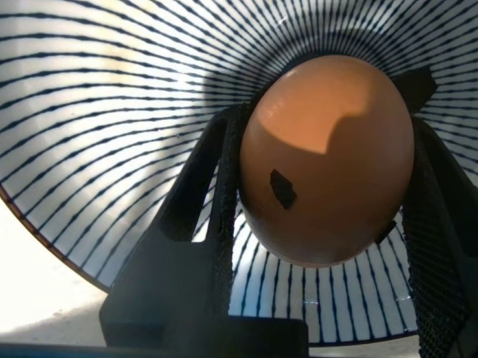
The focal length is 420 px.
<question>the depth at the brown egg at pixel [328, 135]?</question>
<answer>93 millimeters</answer>
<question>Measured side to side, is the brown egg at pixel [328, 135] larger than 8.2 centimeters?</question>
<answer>No</answer>
